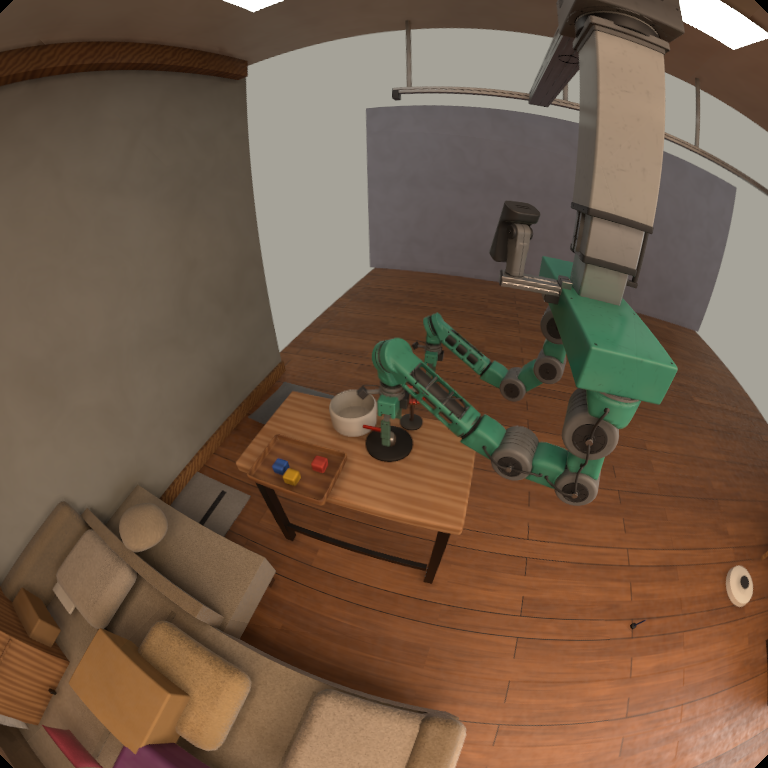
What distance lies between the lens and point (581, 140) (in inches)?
17.90

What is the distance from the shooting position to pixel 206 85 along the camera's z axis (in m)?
1.287

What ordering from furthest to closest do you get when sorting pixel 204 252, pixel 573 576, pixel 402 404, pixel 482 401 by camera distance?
pixel 482 401 > pixel 204 252 > pixel 573 576 > pixel 402 404

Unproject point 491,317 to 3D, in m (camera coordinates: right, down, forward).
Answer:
(1.505, -0.931, 4.270)

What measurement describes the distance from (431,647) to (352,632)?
1.390ft

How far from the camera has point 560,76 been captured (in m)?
0.727

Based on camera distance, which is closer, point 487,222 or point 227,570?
point 227,570

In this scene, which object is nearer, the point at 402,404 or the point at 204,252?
the point at 402,404

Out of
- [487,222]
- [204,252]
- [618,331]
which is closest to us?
[618,331]

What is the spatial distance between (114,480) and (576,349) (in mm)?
2317

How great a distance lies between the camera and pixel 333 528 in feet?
6.153

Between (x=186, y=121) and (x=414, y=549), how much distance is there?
3113 millimetres

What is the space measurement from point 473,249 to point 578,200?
5359mm

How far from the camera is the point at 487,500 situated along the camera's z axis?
201.3 cm

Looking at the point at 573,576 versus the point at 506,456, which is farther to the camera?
the point at 573,576

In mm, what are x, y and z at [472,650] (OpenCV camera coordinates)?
(462, 1391, 1229)

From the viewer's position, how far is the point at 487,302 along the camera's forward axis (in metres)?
4.706

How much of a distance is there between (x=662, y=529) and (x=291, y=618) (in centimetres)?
261.1

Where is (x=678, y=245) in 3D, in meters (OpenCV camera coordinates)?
(5.406, -2.542, 3.739)

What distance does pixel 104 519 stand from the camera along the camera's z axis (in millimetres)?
1341

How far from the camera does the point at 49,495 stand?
973 mm

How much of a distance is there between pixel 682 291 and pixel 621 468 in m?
5.007

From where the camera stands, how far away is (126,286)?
1374 millimetres
